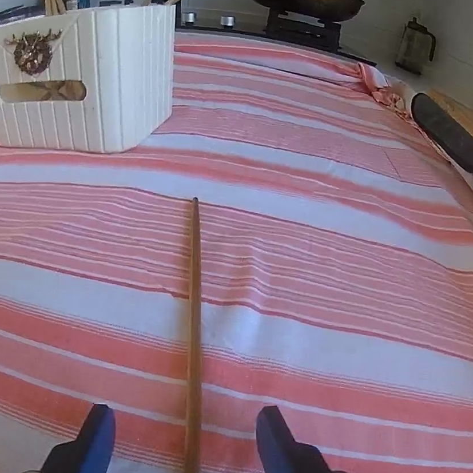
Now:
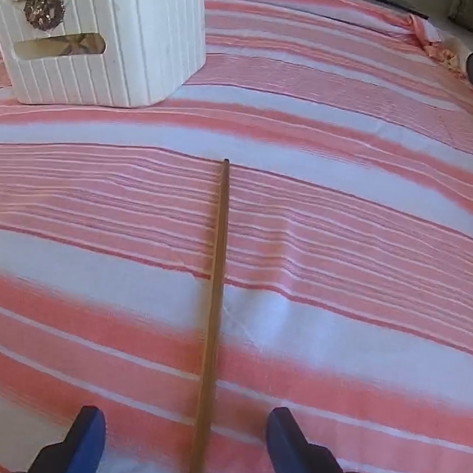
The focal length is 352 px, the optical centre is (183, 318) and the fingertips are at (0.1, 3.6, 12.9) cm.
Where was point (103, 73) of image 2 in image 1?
[82, 119]
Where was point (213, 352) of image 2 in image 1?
[197, 360]
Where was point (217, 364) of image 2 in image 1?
[202, 369]
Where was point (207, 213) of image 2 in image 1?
[181, 243]
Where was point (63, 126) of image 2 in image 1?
[42, 167]
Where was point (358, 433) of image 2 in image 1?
[335, 423]
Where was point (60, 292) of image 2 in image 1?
[48, 312]
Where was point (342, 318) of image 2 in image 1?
[309, 326]
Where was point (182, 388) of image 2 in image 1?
[171, 392]
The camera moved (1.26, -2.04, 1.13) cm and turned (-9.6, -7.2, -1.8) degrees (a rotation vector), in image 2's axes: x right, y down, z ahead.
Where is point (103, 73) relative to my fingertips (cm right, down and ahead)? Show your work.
Match in image 1: (82, 119)
Lens distortion: too large to triangulate
Depth ≈ 20.8 cm
Right of the camera ≈ -5.9 cm
Down from the camera ≈ -18.1 cm
Offset = (right, down, depth) − fingertips = (-5.9, -18.1, 20.8) − (0.1, 3.6, 12.9) = (-6.0, -21.7, 7.9) cm
Between the fingers? no
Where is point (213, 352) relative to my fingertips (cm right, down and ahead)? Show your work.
Match in image 1: (197, 360)
Lens distortion: small
With the camera's turn undone = (197, 360) rotated by (9.6, 7.2, 1.8) degrees = (241, 302)
Parallax in y = 302 − 352 = -50 px
Pixels from centre = 302 − 318 = -16 px
Depth = (focal length × move down − pixels from centre × move ahead) ÷ parallax = (352 × (-2.04) − (-16) × 1.13) ÷ (-50) = (-718.08 − (-18.08)) ÷ (-50) = -700 ÷ (-50) = 14.0 cm
Right of the camera = (x − centre x) × depth ÷ focal length = (213 − 183) × 14.0 ÷ 352 = 1.2 cm
Down from the camera = (y − centre y) × depth ÷ focal length = (352 − 318) × 14.0 ÷ 352 = 1.4 cm
Offset = (right, down, depth) − fingertips = (1.2, 1.4, 14.0) − (0.1, 3.6, 12.9) = (1.1, -2.2, 1.1) cm
Between the fingers? no
